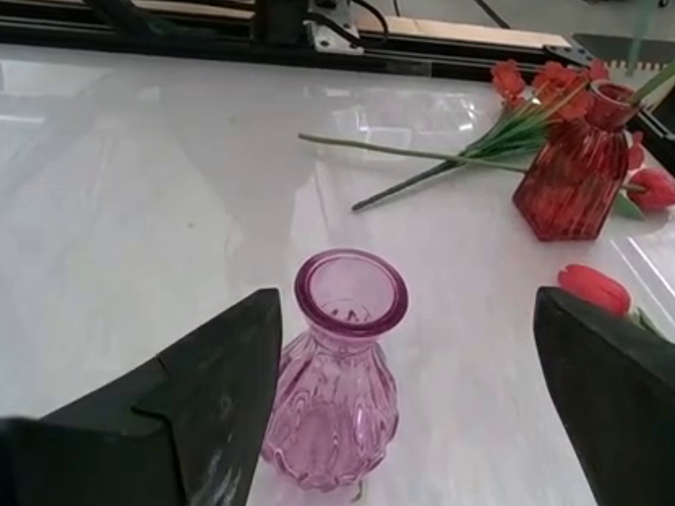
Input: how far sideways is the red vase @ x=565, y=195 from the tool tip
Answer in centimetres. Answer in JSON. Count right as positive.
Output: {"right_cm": 13.6}
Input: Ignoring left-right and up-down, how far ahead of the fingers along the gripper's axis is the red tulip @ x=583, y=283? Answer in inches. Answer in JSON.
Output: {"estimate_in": 8.2}
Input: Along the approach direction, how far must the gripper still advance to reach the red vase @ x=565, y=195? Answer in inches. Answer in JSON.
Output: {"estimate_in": 10.4}
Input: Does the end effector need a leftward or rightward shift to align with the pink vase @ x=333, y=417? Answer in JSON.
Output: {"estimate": "left"}
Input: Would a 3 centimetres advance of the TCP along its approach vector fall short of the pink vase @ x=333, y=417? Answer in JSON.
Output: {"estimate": true}
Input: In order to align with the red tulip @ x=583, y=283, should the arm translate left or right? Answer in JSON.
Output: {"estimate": "right"}
